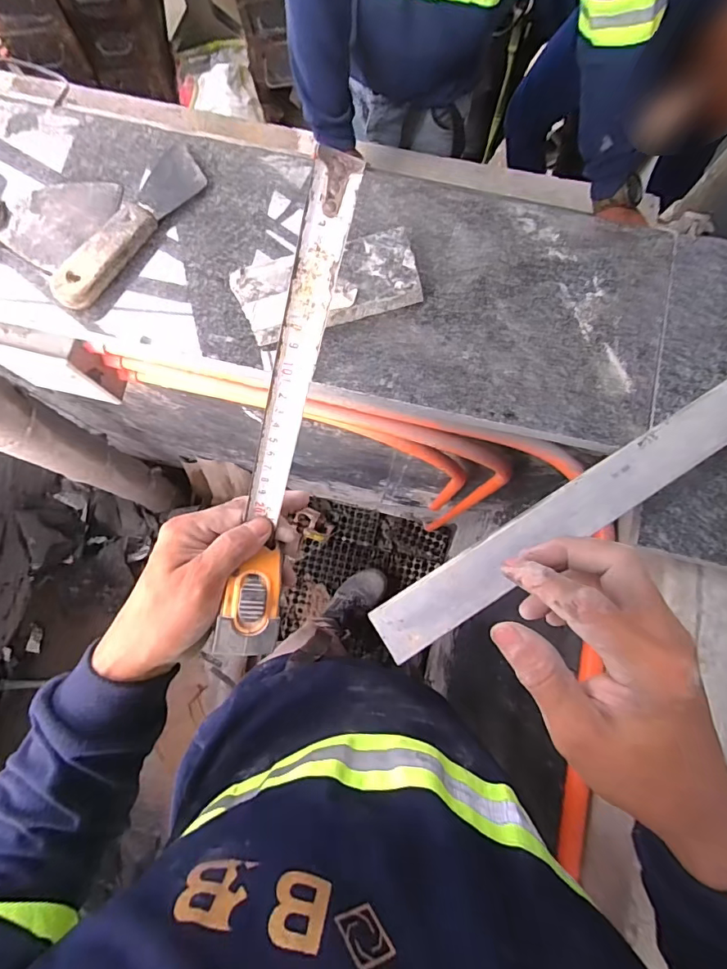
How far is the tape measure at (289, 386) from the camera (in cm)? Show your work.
Opposite edges: (342, 152), (240, 655)
Physical size parallel to the image plane: about 29.8 cm
Apparent size = sqrt((342 - 240)^2 + (655 - 152)^2) = 513 px
Focal length: about 470 px
Distance = focal length * physical size / apparent size = 470 * 29.8 / 513 = 27.3 cm
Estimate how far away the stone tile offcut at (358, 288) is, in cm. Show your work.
Opposite edges: (242, 311), (415, 259)
Physical size parallel to the image plane: about 14.8 cm
Apparent size = sqrt((415 - 242)^2 + (311 - 259)^2) = 181 px
Distance = focal length * physical size / apparent size = 470 * 14.8 / 181 = 38.4 cm
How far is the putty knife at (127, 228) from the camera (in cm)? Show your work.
Opposite edges: (195, 161), (58, 303)
Physical size parallel to the image plane: about 16.5 cm
Apparent size = sqrt((195 - 58)^2 + (303 - 161)^2) = 197 px
Distance = focal length * physical size / apparent size = 470 * 16.5 / 197 = 39.4 cm
